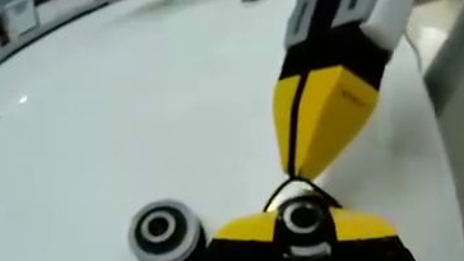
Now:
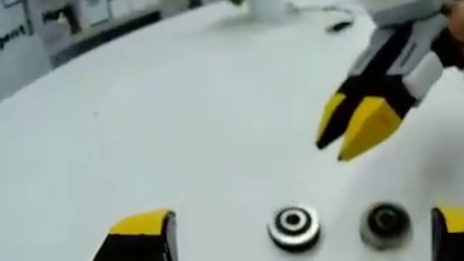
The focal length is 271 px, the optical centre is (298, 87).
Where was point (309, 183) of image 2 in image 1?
[196, 171]
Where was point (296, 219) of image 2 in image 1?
[163, 225]
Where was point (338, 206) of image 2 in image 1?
[235, 202]
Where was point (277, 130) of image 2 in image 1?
[166, 107]
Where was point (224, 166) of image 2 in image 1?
[101, 158]
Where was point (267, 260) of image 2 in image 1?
out of view
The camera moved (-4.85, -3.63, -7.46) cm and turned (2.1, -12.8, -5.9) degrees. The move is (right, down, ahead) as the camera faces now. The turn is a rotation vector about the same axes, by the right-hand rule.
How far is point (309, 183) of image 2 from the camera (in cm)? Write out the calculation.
Same point in image 1: (196, 171)
Lens distortion: too large to triangulate
Estimated depth ≈ 26.0 cm
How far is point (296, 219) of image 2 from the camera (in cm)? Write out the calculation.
Same point in image 1: (163, 225)
Lens distortion: too large to triangulate
Estimated depth ≈ 20.2 cm
